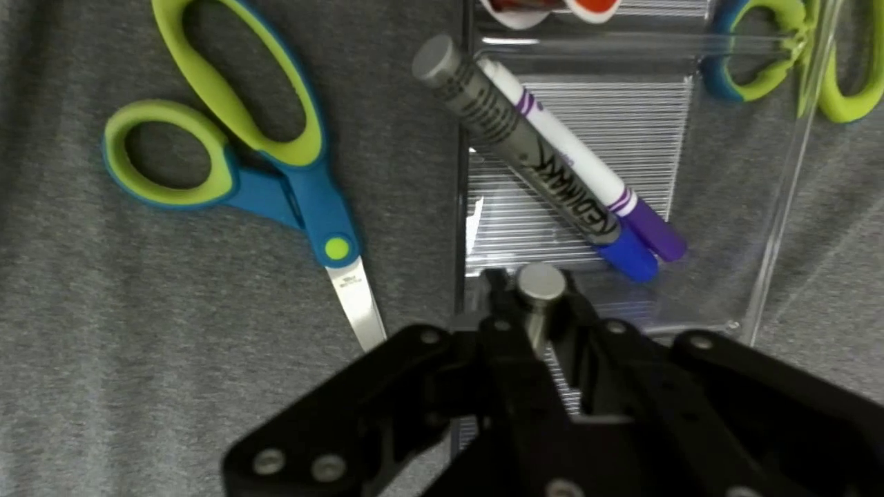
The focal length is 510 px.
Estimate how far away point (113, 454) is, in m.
0.243
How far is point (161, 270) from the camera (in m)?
0.218
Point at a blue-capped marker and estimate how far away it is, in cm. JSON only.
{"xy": [446, 70], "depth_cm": 13.4}
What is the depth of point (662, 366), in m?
0.104
